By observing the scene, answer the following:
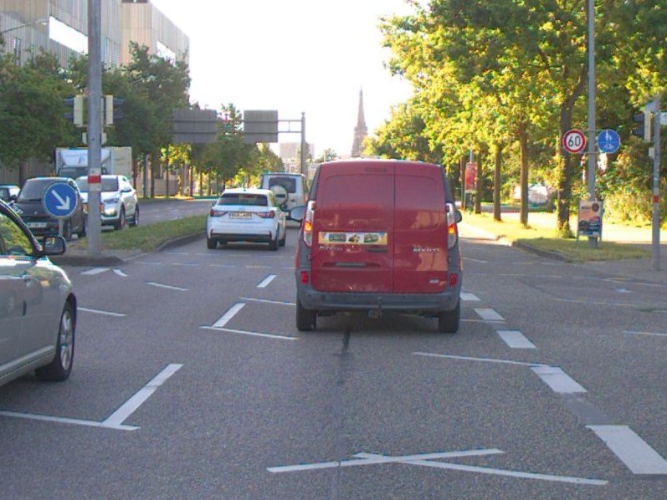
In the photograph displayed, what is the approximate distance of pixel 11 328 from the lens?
860 cm

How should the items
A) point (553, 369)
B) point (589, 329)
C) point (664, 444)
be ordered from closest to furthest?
point (664, 444), point (553, 369), point (589, 329)

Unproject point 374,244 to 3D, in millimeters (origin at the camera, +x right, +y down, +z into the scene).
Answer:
(409, -56, 13445)

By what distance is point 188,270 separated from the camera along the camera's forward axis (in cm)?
2365

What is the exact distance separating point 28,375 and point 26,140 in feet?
229

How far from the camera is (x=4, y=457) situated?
7491mm

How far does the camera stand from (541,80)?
42.6m

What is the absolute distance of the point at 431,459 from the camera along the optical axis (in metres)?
7.43

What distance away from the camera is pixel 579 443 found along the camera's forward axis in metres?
7.97

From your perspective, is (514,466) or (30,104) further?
(30,104)

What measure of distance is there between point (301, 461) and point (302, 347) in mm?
5537

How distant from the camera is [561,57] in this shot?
41175 millimetres

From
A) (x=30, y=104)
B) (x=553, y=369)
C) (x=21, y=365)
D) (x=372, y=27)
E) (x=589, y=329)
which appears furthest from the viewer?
(x=30, y=104)

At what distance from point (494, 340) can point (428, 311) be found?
73 cm

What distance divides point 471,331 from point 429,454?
6779 millimetres

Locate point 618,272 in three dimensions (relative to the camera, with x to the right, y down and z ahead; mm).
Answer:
(5678, 428, 26821)

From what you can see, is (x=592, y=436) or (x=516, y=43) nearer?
(x=592, y=436)

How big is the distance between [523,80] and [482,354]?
31937mm

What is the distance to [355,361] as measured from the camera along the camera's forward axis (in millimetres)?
11730

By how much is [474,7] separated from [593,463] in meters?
32.2

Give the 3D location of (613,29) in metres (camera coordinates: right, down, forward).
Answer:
(8.07, -6.04, 38.38)

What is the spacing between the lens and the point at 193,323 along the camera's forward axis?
14.8 metres
